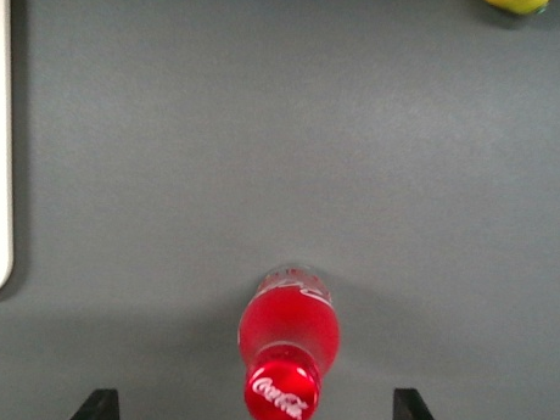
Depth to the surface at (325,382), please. Roughly 34.0 centimetres.
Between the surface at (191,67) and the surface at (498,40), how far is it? That's roughly 22.1 centimetres.
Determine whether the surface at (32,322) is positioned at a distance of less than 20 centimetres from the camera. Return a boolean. False
